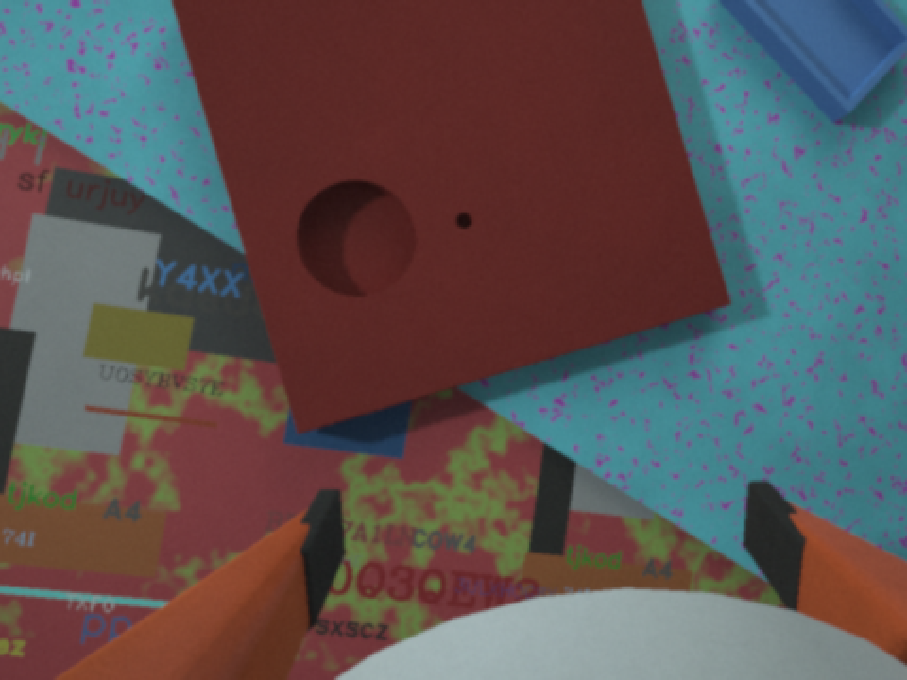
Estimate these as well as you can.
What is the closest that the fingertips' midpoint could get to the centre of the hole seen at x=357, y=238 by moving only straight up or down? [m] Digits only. 0.10
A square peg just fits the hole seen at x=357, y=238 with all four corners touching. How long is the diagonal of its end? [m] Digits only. 0.04
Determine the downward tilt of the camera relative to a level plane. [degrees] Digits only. 86
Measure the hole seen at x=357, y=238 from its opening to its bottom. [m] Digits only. 0.01
